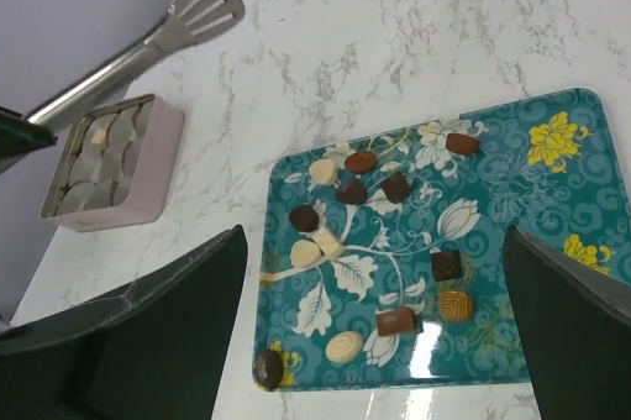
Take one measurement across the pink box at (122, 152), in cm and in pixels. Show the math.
Real span ≈ 20.6 cm
Opposite edges: (95, 228), (143, 95)
Apparent span = sqrt((143 - 95)^2 + (228 - 95)^2) = 141 px
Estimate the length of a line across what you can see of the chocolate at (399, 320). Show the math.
Real span ≈ 3.5 cm
Opposite edges: (377, 324), (414, 318)
Apparent span = sqrt((414 - 377)^2 + (324 - 318)^2) = 37 px
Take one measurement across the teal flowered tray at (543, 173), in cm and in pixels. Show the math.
Real span ≈ 38.0 cm
Opposite edges: (258, 302), (630, 216)
Apparent span = sqrt((630 - 258)^2 + (302 - 216)^2) = 382 px
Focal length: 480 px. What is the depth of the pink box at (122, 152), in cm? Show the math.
Distance from the camera = focal length * real span / apparent span = 480 * 20.6 / 141 = 70.1 cm
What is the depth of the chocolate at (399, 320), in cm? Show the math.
Distance from the camera = focal length * real span / apparent span = 480 * 3.5 / 37 = 45.4 cm
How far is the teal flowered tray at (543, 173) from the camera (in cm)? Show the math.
Distance from the camera = focal length * real span / apparent span = 480 * 38.0 / 382 = 47.7 cm
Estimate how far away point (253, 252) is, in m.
0.571
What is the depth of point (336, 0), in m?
0.701
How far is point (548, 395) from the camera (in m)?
0.110
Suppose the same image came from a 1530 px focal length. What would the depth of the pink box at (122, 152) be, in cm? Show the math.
Distance from the camera = focal length * real span / apparent span = 1530 * 20.6 / 141 = 223.5 cm
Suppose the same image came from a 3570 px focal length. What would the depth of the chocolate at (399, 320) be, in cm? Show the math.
Distance from the camera = focal length * real span / apparent span = 3570 * 3.5 / 37 = 337.7 cm
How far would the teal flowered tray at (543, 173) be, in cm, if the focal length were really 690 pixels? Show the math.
Distance from the camera = focal length * real span / apparent span = 690 * 38.0 / 382 = 68.6 cm
